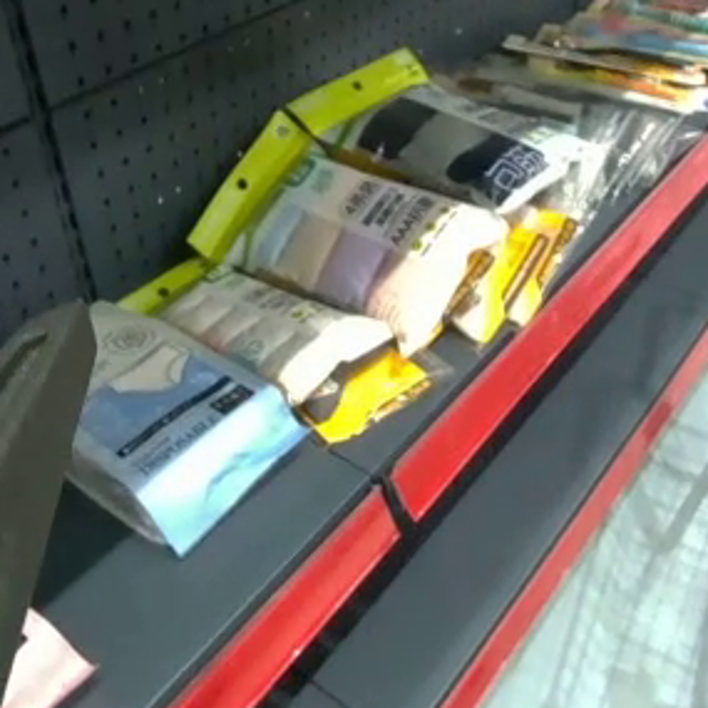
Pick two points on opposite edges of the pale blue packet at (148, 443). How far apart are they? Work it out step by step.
Actual size ~ 12.9 cm
Endpoints: (102, 509), (213, 350)
Apparent size = sqrt((213 - 102)**2 + (509 - 350)**2) = 194 px
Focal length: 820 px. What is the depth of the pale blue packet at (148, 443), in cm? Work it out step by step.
Distance from the camera = focal length * actual size / apparent size = 820 * 12.9 / 194 = 54.5 cm
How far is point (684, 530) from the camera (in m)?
1.120
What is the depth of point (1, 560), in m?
0.102
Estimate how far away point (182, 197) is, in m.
0.719
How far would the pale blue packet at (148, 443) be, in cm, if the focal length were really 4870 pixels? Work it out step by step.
Distance from the camera = focal length * actual size / apparent size = 4870 * 12.9 / 194 = 323.8 cm
